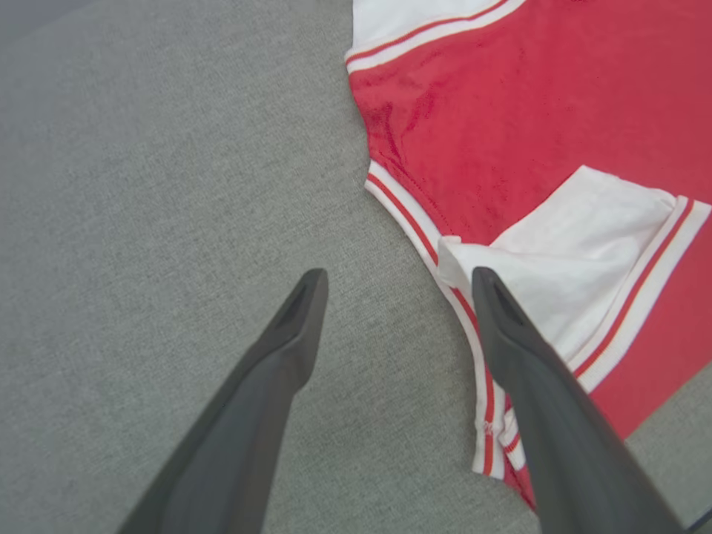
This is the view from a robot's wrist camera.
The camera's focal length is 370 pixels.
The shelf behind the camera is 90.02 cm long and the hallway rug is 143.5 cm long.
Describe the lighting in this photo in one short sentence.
The lighting is soft and even, with no harsh shadows.

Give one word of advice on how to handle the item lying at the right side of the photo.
Gently

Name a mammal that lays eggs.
The platypus

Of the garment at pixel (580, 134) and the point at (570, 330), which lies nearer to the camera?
The point at (570, 330).

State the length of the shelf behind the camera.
90.02 cm

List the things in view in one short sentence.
A red and white garment with striped edges lies on a grey textured surface, with two dark gripper fingers in front.

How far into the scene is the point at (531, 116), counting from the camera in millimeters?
198 millimetres.

